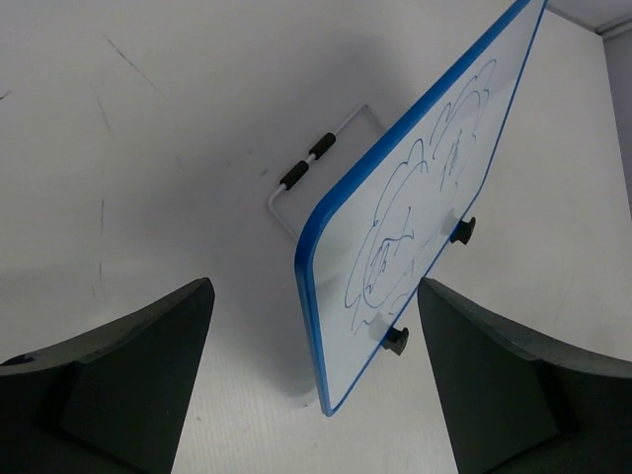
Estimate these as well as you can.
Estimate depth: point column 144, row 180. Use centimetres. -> Estimated at 24.6 centimetres.
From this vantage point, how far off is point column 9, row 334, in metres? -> I'd say 0.203 metres.
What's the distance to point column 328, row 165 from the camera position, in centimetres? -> I'd estimate 32.7 centimetres.
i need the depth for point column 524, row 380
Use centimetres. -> 7.4 centimetres from the camera.
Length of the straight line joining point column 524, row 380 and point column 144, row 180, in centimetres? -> 23.8 centimetres or so.
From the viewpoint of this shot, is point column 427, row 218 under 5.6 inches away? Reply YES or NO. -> NO.
